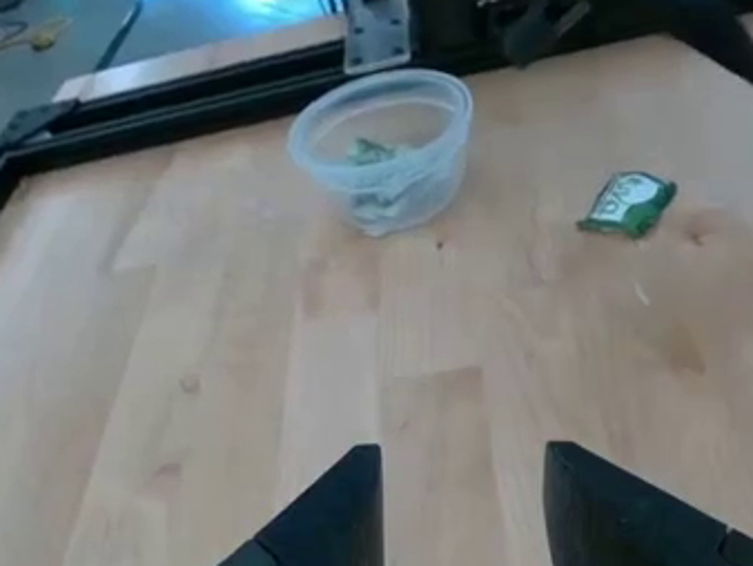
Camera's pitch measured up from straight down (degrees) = 50
